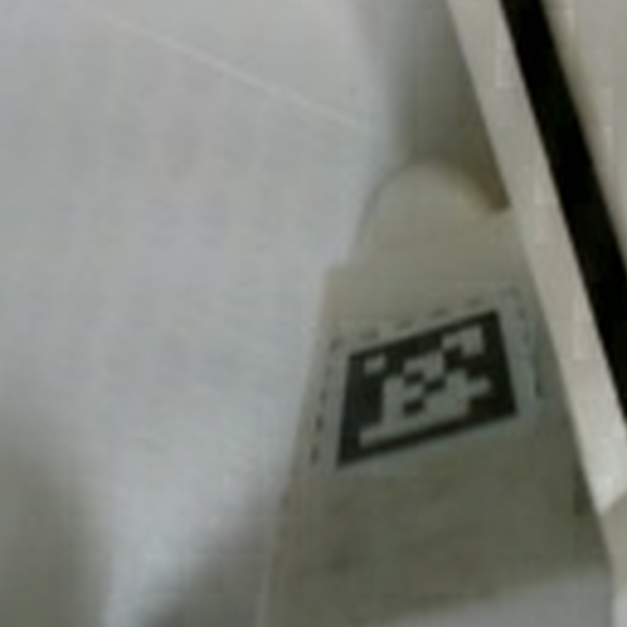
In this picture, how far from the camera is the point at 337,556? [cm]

7.3 cm.

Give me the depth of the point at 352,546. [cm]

7.4 cm.

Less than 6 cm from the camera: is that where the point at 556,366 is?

No.

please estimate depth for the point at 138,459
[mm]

163 mm.

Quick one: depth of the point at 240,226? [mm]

152 mm.

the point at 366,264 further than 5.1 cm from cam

Yes.

